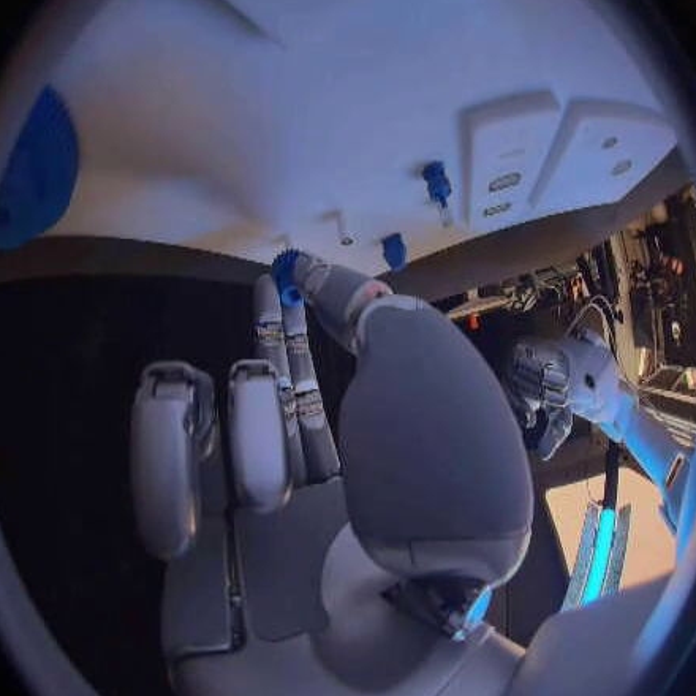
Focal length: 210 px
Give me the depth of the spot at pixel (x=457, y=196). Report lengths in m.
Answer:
0.130 m or so.
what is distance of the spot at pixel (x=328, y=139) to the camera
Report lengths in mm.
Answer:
The camera is 76 mm from the spot at pixel (x=328, y=139).
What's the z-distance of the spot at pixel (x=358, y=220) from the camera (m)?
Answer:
It's 0.145 m away.
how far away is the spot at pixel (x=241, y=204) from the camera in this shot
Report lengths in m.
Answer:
It's 0.096 m away.
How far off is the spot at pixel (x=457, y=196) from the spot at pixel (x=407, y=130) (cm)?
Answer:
Just about 7.7 cm.
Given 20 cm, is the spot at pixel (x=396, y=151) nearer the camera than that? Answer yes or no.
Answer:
yes
